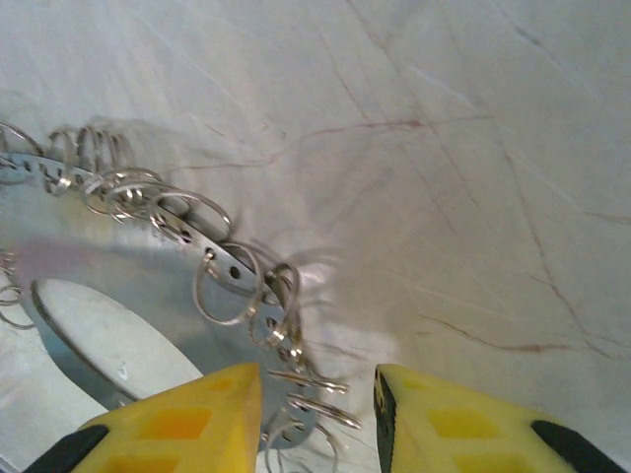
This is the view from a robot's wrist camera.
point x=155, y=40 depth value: 102 millimeters
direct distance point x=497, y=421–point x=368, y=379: 45 millimeters
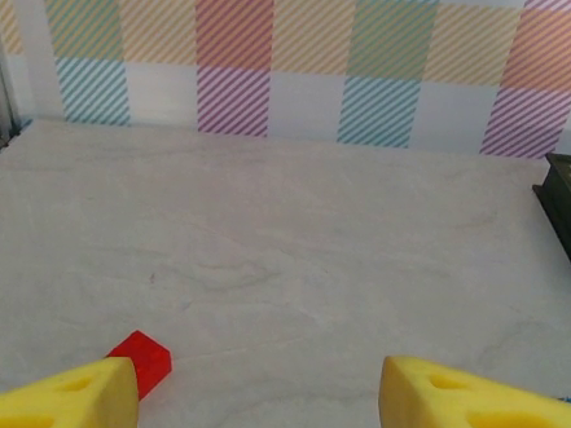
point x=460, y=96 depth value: 598 millimeters
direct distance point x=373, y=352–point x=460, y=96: 357 millimeters
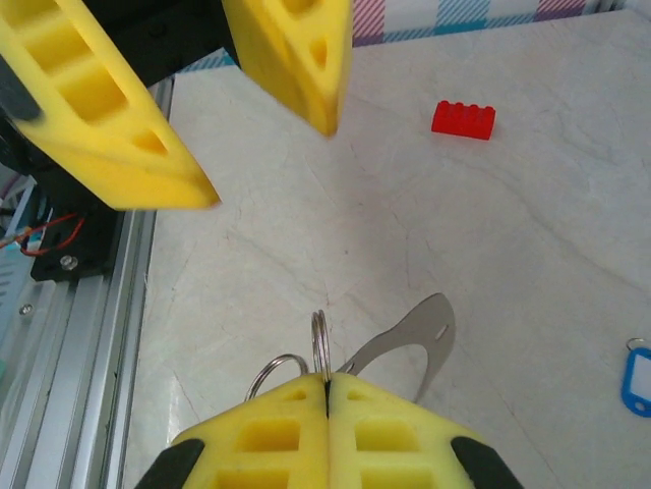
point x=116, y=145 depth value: 83 millimeters
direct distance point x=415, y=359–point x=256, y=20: 246 millimeters
